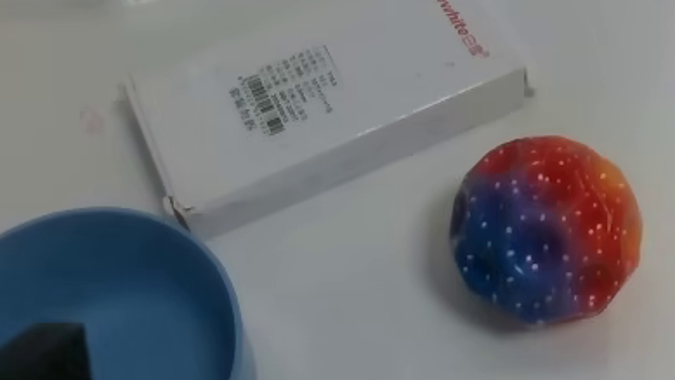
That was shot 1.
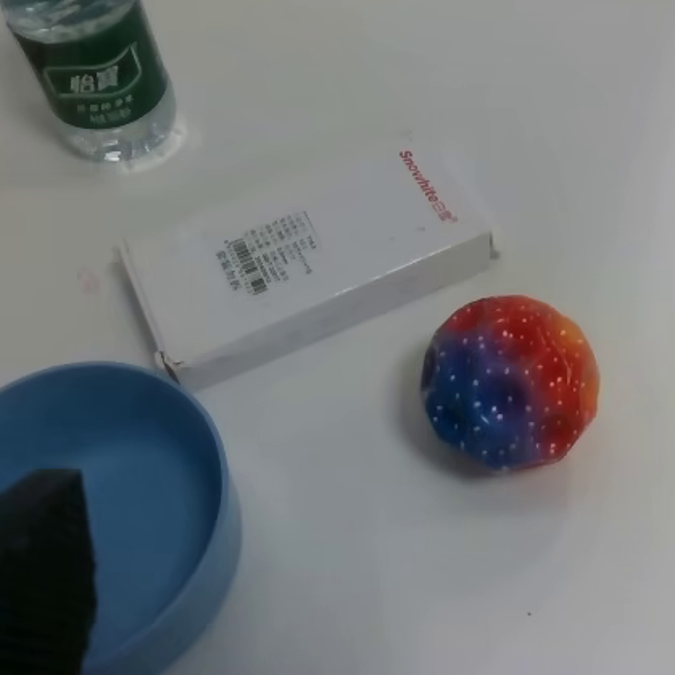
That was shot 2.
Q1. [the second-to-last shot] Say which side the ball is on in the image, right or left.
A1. Right.

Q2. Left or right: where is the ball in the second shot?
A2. Right.

